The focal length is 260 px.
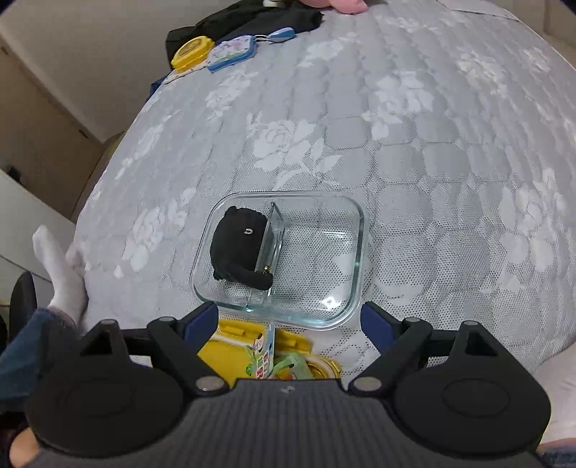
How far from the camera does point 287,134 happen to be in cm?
42.5

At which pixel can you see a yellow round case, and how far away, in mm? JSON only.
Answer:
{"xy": [190, 50], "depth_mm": 697}

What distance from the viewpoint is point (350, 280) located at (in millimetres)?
289

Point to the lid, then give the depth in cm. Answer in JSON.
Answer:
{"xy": [230, 345], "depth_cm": 29.3}

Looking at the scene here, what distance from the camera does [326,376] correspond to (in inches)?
9.64

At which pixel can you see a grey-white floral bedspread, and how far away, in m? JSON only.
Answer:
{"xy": [396, 126], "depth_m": 0.362}

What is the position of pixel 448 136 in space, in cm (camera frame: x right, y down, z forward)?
(23.7, -15.8, 32.6)

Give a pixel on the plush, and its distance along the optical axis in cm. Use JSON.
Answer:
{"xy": [237, 244], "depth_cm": 28.3}

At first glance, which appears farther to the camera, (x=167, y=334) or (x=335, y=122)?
(x=335, y=122)

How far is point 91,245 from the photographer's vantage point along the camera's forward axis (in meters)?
0.481

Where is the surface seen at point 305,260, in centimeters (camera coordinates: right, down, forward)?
(2.0, 2.1, 31.9)

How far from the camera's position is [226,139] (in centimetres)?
47.0

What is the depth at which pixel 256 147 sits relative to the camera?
1.420 feet

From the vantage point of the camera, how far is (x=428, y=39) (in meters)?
0.453

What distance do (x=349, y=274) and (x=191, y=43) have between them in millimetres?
956

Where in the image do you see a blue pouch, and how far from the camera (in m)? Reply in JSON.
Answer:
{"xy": [232, 54], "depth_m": 0.614}

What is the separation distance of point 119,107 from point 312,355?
2209 mm

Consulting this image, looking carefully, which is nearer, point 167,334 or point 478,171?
point 167,334

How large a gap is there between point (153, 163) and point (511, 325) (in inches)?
26.63

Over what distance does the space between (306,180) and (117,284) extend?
1.207ft

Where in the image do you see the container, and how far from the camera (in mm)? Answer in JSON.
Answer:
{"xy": [324, 259], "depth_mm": 311}

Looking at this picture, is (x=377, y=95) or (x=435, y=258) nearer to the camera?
(x=435, y=258)

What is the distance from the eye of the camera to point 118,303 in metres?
0.385
